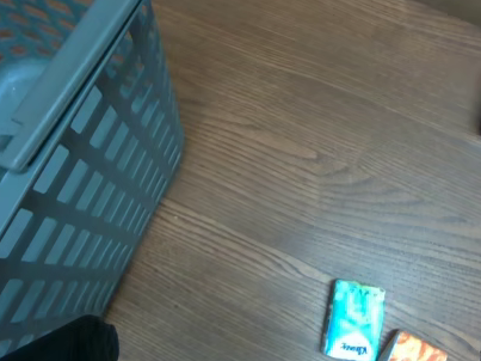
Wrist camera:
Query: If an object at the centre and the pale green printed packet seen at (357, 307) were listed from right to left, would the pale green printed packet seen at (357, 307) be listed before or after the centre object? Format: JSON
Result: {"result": "before"}
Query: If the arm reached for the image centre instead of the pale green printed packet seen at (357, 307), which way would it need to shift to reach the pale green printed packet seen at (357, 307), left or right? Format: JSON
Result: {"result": "right"}
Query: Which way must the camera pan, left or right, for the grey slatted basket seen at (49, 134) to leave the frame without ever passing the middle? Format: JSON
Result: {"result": "right"}
